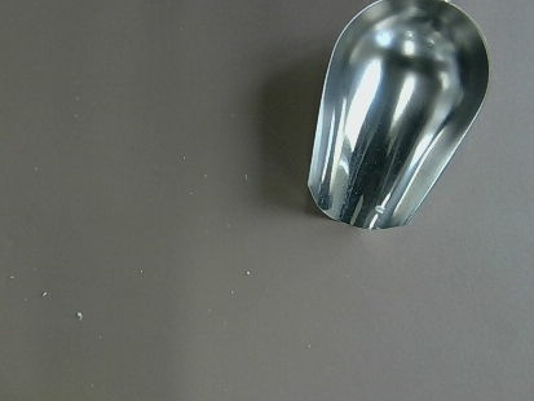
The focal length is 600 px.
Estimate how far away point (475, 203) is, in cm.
40.2
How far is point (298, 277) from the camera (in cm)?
39.7
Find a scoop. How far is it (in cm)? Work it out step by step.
Location: (405, 88)
Endpoints: (342, 33), (488, 62)
Size in pixels = sqrt((488 - 342)**2 + (62 - 33)**2) = 149 px
Physical size ~ 9.1 cm
Distance = focal length * physical size / size in pixels = 600 * 9.1 / 149 = 36.6 cm
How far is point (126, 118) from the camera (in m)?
0.41
